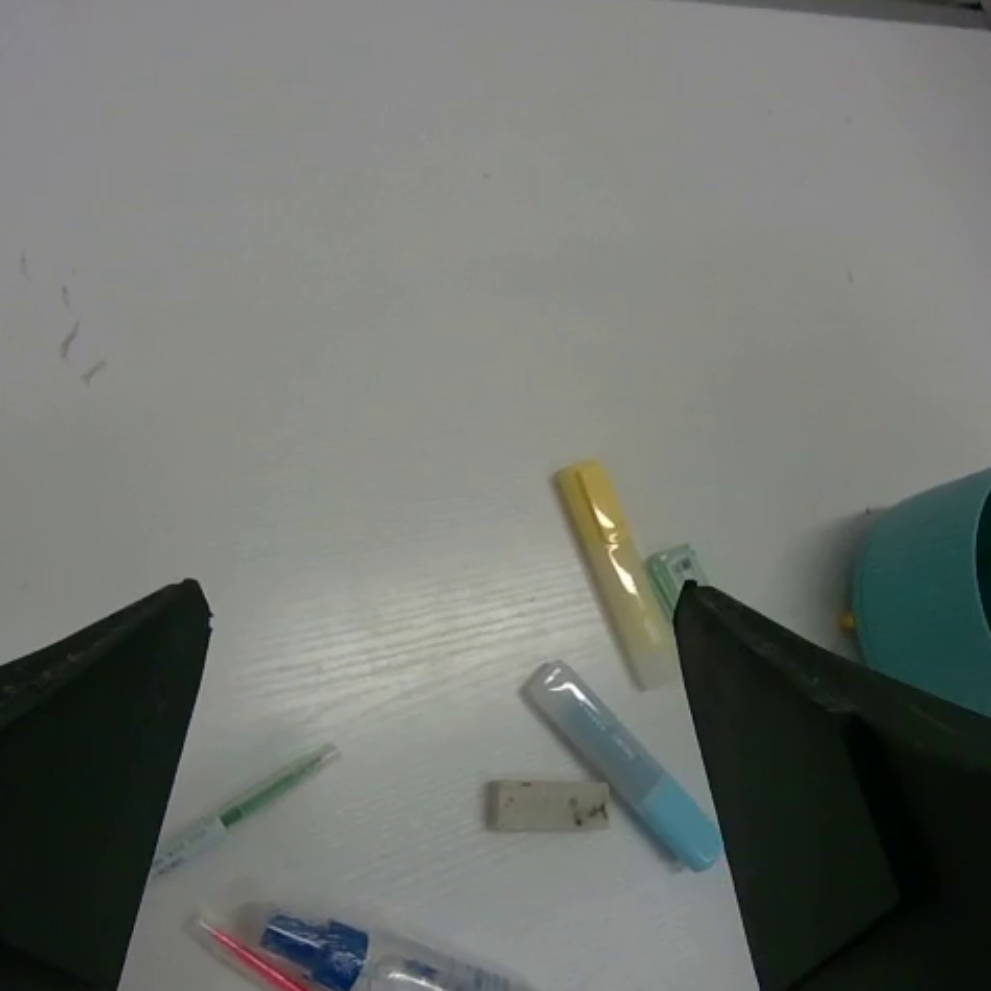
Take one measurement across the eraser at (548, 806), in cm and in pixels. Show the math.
Real span ≈ 5.7 cm
Edges: (485, 806), (608, 806)
Apparent span = 608 − 485 = 123 px
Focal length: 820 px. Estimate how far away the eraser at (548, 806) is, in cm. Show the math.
Distance from the camera = focal length × real span / apparent span = 820 × 5.7 / 123 = 38.0 cm
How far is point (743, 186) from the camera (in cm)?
52.6
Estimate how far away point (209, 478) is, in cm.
35.6
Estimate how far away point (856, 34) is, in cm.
61.5
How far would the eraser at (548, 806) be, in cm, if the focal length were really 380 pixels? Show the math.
Distance from the camera = focal length × real span / apparent span = 380 × 5.7 / 123 = 17.6 cm
